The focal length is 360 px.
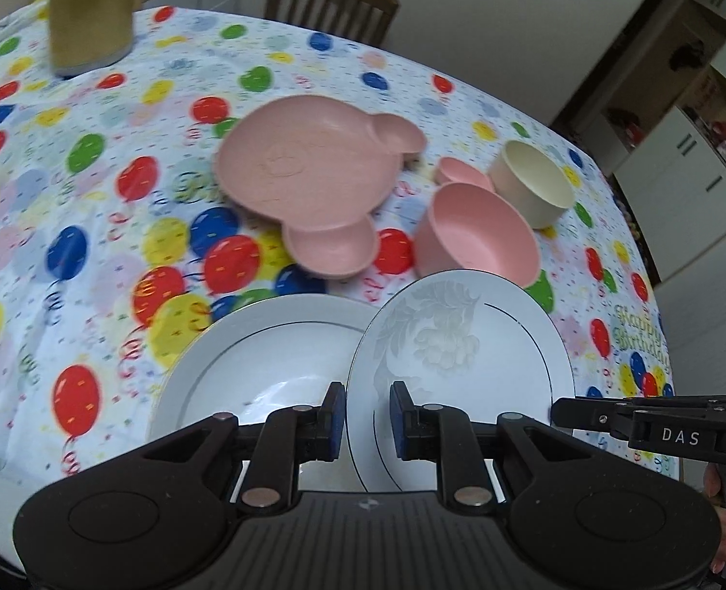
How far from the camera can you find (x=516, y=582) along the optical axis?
36mm

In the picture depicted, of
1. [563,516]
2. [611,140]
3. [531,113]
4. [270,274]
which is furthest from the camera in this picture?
[611,140]

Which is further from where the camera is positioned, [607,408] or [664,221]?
[664,221]

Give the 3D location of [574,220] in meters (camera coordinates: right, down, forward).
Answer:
(0.304, -0.110, 0.452)

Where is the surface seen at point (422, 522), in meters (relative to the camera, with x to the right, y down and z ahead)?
(0.010, 0.038, 0.052)

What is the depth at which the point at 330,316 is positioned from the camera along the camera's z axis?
240 millimetres

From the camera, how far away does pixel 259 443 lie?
7.9 centimetres

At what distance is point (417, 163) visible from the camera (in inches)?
15.46

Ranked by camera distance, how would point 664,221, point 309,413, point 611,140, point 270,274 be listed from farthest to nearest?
point 611,140 → point 664,221 → point 270,274 → point 309,413

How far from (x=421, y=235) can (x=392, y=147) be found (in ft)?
0.465

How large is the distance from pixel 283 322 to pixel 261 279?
5.2cm

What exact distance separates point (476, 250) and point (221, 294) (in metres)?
0.240

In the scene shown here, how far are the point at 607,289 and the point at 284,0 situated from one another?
4.137 feet

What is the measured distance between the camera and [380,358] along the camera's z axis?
0.179 m

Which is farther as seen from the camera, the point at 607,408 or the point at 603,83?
the point at 603,83

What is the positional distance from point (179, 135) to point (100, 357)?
21.4cm

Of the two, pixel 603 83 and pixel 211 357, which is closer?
pixel 211 357

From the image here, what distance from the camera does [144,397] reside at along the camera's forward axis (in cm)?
20.0

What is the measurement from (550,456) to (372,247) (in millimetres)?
218

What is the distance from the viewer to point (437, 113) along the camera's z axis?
47.4 cm

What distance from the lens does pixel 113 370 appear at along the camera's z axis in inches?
7.85

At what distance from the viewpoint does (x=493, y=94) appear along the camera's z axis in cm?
117.5

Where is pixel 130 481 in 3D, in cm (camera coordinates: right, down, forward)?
(-4.7, 3.7, 5.4)
